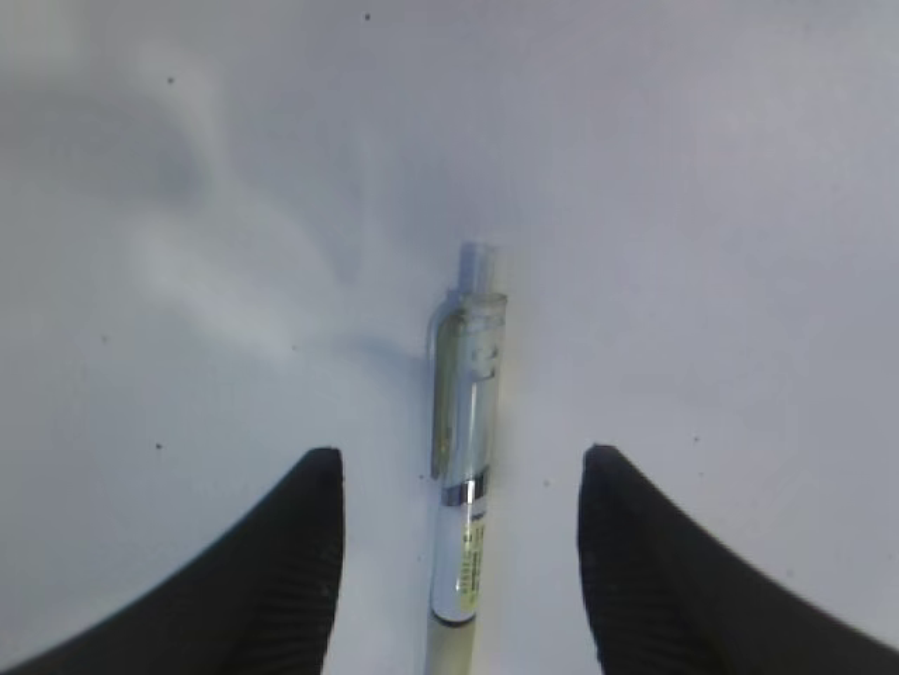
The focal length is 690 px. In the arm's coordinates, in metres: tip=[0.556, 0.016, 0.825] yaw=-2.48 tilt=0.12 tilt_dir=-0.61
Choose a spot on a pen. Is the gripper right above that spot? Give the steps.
Pen: pixel (464, 407)
Where the gripper would land: (466, 404)
Gap right in the picture ≈ -0.001 m
Gap up in the picture ≈ -0.001 m
Picture right, in the arm's axes = (cos(yaw), sin(yaw)) = (cos(-2.48), sin(-2.48)) = (-0.789, -0.614)
Picture up, in the arm's axes = (-sin(yaw), cos(yaw)) = (0.614, -0.789)
Move = gap right * picture right + gap up * picture up = -0.001 * (-0.789, -0.614) + (-0.001) * (0.614, -0.789) = (0.000, 0.001) m
New position = tip + move = (0.556, 0.016) + (0.000, 0.001) = (0.556, 0.017) m
Distance to move = sqrt(0.000^2 + 0.001^2) = 0.001 m
Lined up (within 0.02 m)? 0.001 < 0.02, so yes
